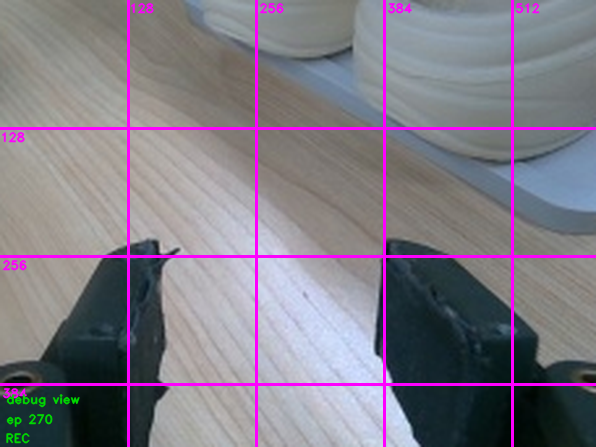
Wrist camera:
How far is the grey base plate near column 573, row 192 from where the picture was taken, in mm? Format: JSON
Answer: {"estimate_mm": 190}
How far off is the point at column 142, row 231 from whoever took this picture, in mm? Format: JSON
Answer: {"estimate_mm": 224}
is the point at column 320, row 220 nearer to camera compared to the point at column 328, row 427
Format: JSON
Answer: {"estimate": false}
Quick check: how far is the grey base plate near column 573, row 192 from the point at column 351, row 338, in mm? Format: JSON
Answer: {"estimate_mm": 83}
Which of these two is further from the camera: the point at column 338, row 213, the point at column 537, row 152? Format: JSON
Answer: {"estimate": "point at column 338, row 213"}
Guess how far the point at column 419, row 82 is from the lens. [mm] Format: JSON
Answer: {"estimate_mm": 174}
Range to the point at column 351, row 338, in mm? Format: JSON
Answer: {"estimate_mm": 184}
